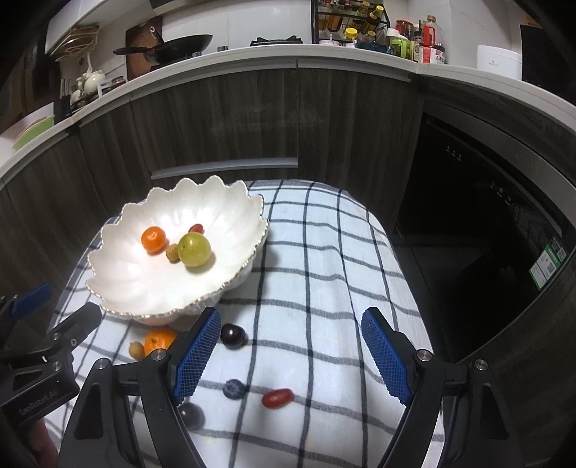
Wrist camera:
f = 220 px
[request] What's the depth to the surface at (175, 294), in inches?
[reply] The distance between the lens and the surface at (175, 294) is 10.4 inches.
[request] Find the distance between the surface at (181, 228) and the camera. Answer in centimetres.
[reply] In this image, the depth of the surface at (181, 228) is roughly 36.4 centimetres.
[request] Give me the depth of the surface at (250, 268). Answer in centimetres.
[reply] The z-distance from the camera to the surface at (250, 268) is 23.7 centimetres.
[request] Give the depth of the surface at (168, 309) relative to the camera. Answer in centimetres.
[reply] The camera is separated from the surface at (168, 309) by 24.6 centimetres.
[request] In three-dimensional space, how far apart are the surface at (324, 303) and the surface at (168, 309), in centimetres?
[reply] Measured in 3D, the distance from the surface at (324, 303) to the surface at (168, 309) is 19.8 centimetres.
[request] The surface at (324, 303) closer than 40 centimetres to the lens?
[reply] yep
